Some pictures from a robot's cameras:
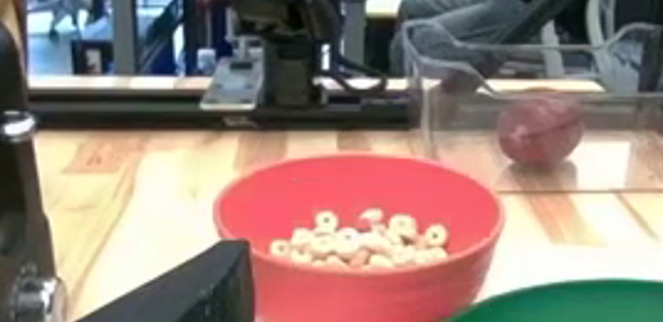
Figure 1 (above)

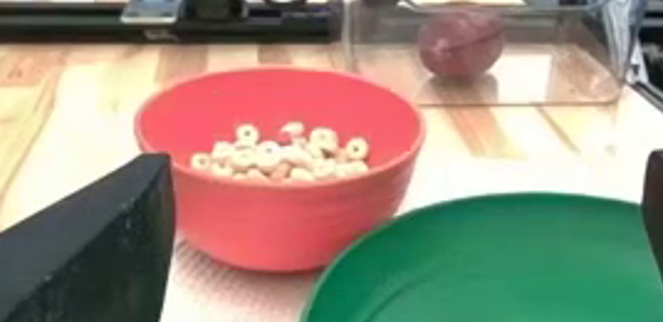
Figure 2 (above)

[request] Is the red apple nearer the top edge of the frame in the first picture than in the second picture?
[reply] No.
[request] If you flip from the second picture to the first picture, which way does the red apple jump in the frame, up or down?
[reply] Down.
